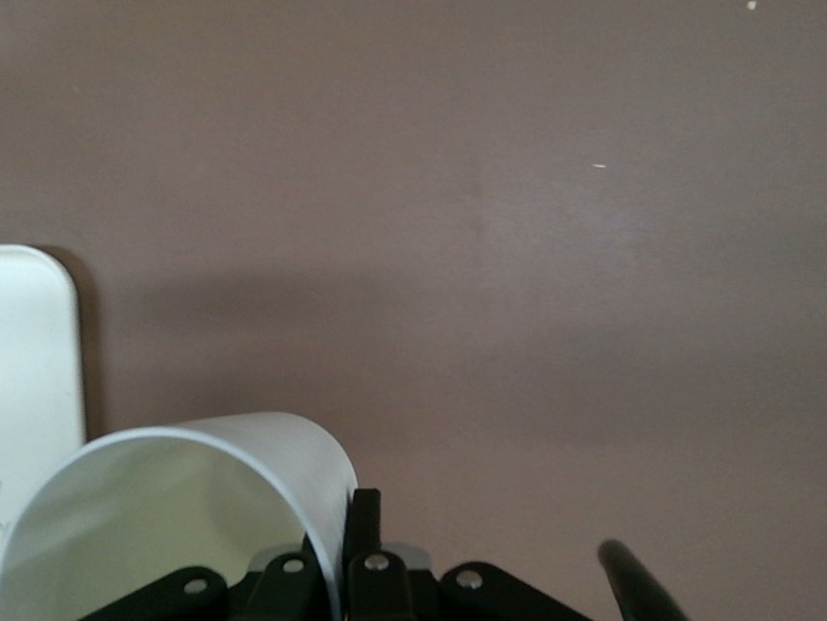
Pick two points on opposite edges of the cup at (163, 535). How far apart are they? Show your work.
Actual size ≈ 7.9 cm
Edge pixels: (9, 536), (344, 534)
Size in the image = √((344 − 9)² + (536 − 534)²) = 335 px
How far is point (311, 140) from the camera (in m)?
0.34
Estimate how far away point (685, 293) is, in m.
0.34
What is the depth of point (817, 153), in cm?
33.2
